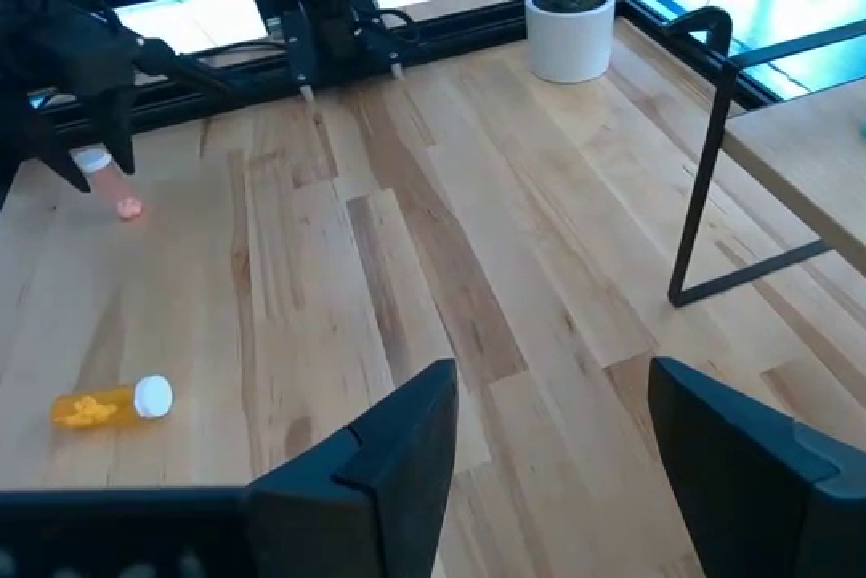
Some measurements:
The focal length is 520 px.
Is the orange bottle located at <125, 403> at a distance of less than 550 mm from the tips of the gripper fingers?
yep

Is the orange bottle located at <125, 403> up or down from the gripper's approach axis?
down

